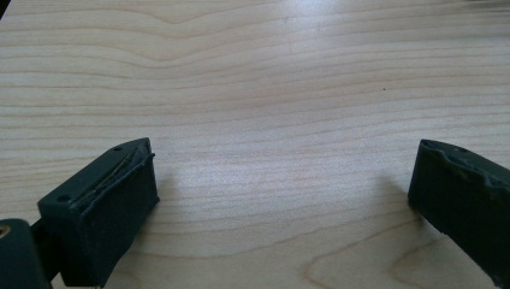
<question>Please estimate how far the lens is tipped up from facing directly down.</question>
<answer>24°.</answer>
